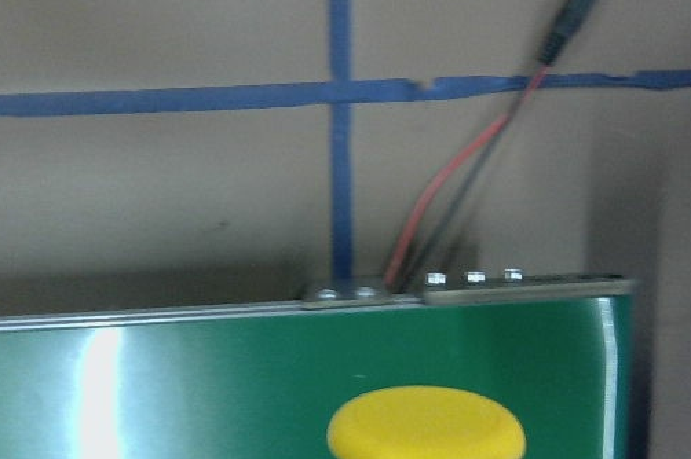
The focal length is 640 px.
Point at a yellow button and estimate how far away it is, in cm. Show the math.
Location: (431, 441)
Endpoints: (329, 442), (525, 442)
Size in the image = 525 - 329 = 196 px
True size ~ 4.3 cm
Depth = focal length * true size / size in the image = 640 * 4.3 / 196 = 14.0 cm
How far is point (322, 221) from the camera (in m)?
0.303
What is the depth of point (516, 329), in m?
0.240
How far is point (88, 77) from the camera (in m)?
0.291
